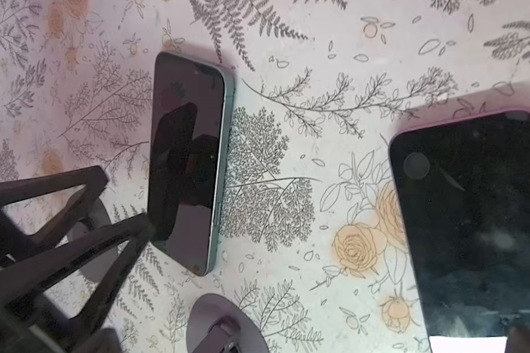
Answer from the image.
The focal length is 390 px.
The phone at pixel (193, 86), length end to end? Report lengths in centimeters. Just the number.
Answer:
14.7
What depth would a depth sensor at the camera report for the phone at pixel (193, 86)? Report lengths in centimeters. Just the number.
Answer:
26.5
